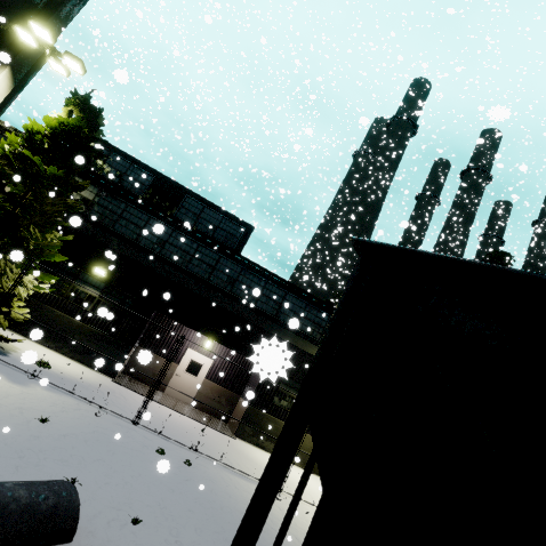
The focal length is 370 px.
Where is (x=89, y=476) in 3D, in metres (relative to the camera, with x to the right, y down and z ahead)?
(-3.64, 4.03, 7.39)

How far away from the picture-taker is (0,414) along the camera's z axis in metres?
8.05

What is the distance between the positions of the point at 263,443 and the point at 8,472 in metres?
13.0

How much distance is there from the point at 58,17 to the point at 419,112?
1511 centimetres

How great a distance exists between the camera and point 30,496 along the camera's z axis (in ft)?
16.6

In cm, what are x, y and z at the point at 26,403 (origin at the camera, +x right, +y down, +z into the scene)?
(-617, 325, 926)

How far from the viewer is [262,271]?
1869cm

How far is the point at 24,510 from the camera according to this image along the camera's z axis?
489 centimetres

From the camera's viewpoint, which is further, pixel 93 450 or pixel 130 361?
pixel 130 361

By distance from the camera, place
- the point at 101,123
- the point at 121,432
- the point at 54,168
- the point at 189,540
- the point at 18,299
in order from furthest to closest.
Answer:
1. the point at 18,299
2. the point at 101,123
3. the point at 54,168
4. the point at 121,432
5. the point at 189,540

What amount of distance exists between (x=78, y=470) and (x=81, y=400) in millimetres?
4655

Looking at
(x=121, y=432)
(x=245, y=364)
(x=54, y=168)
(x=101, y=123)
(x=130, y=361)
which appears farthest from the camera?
(x=245, y=364)

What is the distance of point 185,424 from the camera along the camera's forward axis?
1512cm

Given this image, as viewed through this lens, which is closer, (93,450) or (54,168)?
(93,450)

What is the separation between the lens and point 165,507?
25.4ft

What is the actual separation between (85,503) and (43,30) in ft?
45.7

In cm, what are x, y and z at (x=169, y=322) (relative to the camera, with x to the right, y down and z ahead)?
(-542, 256, 1916)

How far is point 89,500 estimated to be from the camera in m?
6.62

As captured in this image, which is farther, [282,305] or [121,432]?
[282,305]

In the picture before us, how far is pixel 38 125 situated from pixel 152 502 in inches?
482

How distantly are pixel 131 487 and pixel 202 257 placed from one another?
1160cm

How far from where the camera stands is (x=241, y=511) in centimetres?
954

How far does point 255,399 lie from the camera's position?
58.5 ft
